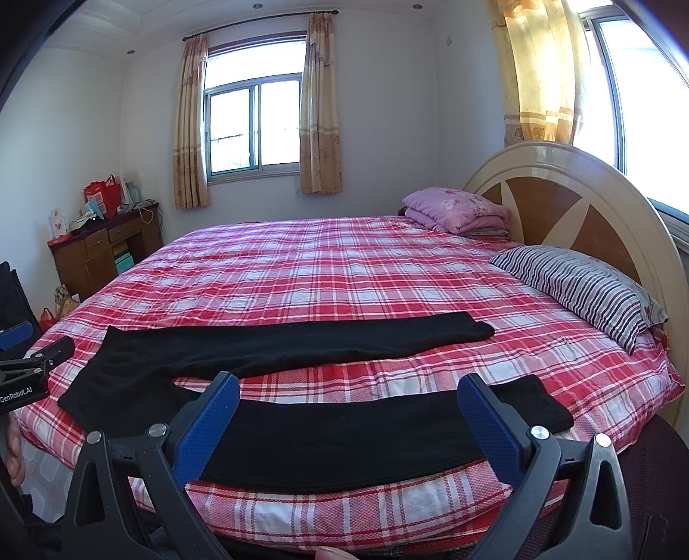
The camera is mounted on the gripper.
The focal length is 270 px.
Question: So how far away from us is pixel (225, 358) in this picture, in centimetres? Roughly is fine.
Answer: 42 cm

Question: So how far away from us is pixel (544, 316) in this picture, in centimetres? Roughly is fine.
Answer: 51 cm

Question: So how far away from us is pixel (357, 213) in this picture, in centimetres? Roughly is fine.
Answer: 236 cm

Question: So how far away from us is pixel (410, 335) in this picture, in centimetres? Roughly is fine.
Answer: 49 cm

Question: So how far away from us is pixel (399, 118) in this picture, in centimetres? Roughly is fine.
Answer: 198 cm

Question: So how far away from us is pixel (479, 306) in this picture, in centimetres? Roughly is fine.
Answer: 59 cm

